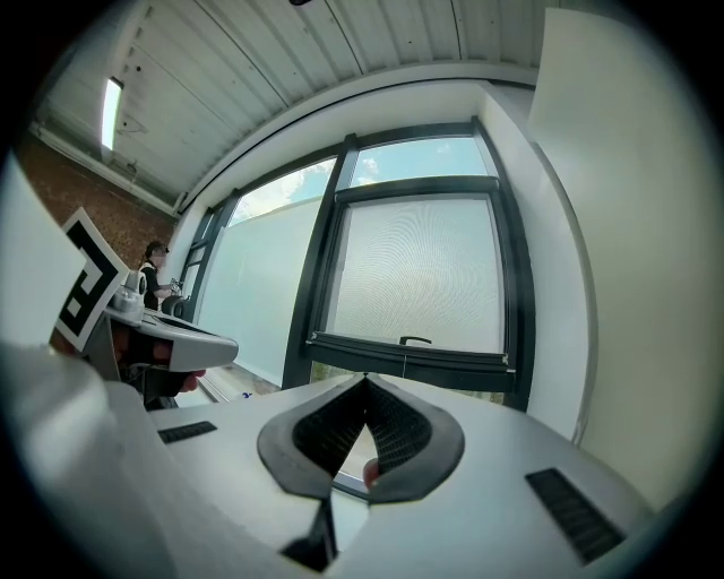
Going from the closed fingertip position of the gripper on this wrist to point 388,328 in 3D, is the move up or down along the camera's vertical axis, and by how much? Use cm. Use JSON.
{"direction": "down", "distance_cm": 10.7}

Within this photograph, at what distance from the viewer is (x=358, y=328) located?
745mm

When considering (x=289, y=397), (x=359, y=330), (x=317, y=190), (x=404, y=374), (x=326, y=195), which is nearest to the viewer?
(x=289, y=397)

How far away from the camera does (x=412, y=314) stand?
0.68 metres

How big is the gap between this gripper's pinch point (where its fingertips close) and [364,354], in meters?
0.56

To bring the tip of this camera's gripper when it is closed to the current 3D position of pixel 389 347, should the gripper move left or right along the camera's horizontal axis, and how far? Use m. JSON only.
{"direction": "right", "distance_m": 0.099}

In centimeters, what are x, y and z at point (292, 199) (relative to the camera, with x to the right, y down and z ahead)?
(-57.5, -71.6, 119.3)

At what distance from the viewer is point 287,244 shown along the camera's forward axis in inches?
40.93

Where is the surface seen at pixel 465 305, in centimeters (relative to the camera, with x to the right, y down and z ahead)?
(39.7, 6.2, 61.9)

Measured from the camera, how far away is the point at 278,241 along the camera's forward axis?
42.78 inches

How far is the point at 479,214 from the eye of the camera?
694 mm

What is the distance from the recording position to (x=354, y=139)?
105.3cm

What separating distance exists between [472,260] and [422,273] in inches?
8.83

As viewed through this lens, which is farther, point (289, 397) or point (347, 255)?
point (347, 255)

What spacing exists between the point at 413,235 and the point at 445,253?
6.85 inches

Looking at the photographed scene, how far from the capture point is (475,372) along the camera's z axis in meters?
0.49

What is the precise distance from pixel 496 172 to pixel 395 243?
632 mm

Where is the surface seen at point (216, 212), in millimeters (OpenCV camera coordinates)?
(-2014, -1061, 1755)

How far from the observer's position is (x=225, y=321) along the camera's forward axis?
1.14 m

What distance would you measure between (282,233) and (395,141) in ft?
3.53

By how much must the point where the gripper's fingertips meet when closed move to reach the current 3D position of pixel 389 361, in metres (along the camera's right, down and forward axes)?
(0.097, 0.210, 0.494)

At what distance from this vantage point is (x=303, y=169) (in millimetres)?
1293

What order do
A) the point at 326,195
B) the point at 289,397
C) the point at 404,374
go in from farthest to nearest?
the point at 326,195 → the point at 404,374 → the point at 289,397

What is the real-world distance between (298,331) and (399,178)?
3.308 ft

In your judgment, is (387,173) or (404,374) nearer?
(404,374)

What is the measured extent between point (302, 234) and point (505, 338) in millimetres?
1156

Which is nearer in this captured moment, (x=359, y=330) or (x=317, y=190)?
(x=359, y=330)
